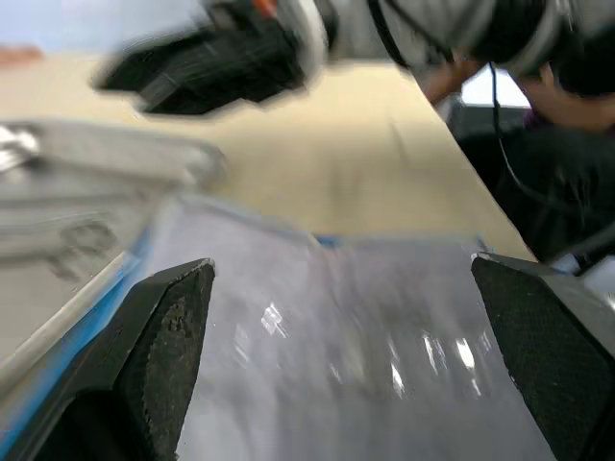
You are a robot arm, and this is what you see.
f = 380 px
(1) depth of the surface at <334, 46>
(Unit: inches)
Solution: Depth: 9.5 in.
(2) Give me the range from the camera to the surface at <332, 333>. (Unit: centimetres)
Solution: It's 15.3 cm away.
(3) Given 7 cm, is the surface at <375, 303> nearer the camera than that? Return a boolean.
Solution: false
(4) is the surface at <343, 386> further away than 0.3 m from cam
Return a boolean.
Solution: false
